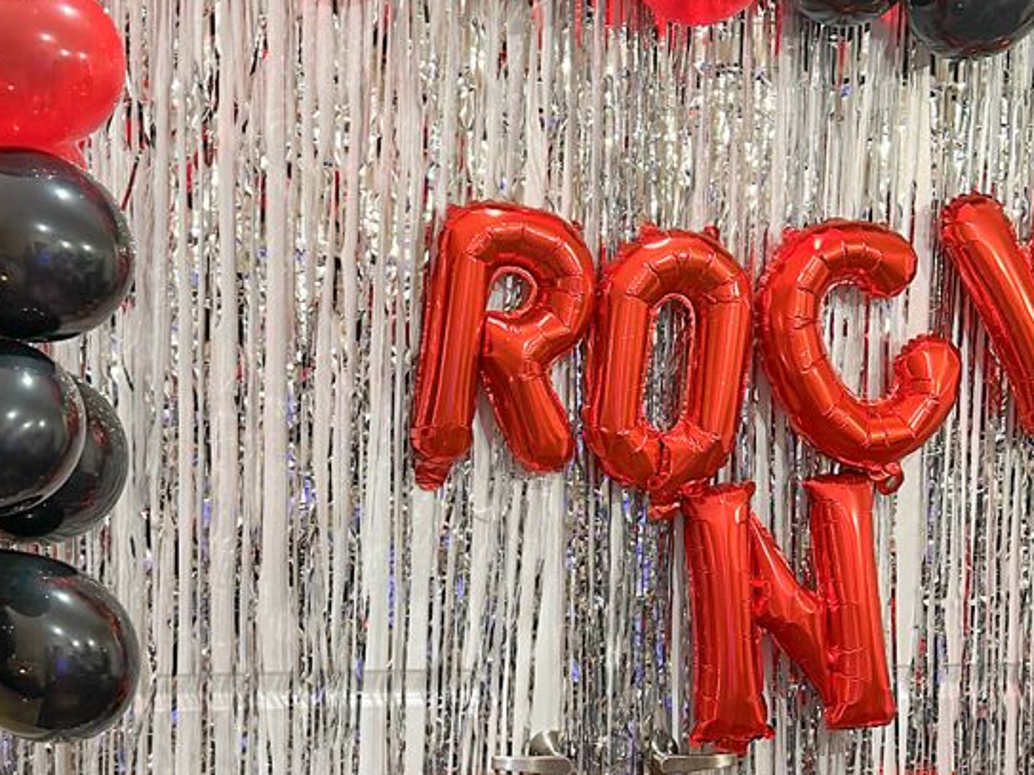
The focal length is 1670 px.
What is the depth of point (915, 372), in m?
2.080
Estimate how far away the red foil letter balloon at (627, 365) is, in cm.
202.9
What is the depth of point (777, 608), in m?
2.102
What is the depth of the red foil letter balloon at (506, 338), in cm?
198.4
